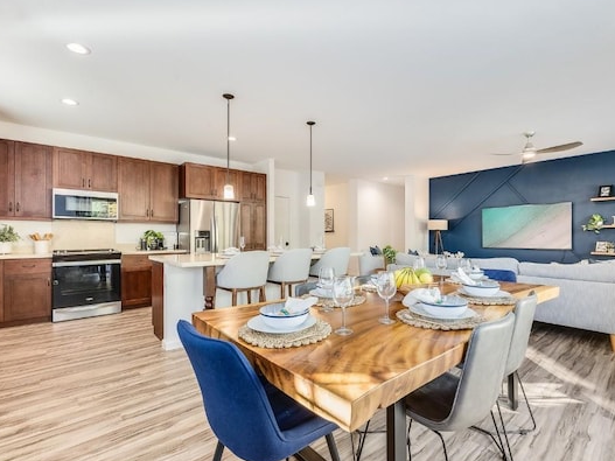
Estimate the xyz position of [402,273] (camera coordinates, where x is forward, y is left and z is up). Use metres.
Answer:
(2.04, -0.61, -0.28)

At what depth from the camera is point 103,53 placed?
2.53m

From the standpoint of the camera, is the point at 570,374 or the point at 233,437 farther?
the point at 570,374

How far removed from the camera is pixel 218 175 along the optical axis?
530 cm

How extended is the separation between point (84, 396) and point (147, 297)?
2.62m

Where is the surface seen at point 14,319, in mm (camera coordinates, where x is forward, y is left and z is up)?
(3890, 3382, -1032)

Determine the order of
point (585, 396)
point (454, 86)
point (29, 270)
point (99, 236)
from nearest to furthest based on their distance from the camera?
point (585, 396)
point (454, 86)
point (29, 270)
point (99, 236)

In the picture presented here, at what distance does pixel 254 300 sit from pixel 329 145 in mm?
2581

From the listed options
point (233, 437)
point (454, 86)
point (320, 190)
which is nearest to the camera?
point (233, 437)

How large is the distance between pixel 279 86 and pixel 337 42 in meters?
0.86

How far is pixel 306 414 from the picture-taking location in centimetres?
115

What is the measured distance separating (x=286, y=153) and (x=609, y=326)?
4614mm

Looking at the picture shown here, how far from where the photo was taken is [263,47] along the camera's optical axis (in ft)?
7.85

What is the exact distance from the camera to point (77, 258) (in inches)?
163

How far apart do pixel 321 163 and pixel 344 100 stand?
284cm

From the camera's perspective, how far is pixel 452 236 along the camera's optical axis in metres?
7.42

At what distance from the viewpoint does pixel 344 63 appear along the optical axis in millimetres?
2596

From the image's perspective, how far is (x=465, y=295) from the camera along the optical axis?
173cm

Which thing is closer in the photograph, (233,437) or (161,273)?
(233,437)

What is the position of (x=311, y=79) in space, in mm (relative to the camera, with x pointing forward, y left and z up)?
(2882, -39, 1329)

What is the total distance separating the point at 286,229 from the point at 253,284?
373cm

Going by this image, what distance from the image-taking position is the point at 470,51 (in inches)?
94.4

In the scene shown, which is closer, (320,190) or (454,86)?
(454,86)
